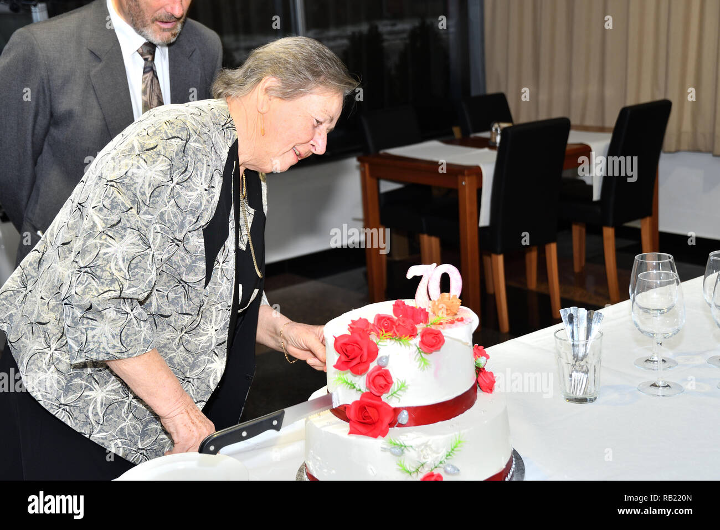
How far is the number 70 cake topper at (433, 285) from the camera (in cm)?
117.9
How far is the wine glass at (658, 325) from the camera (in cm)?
134.5
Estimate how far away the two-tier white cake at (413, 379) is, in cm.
101.6
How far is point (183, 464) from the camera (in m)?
0.976
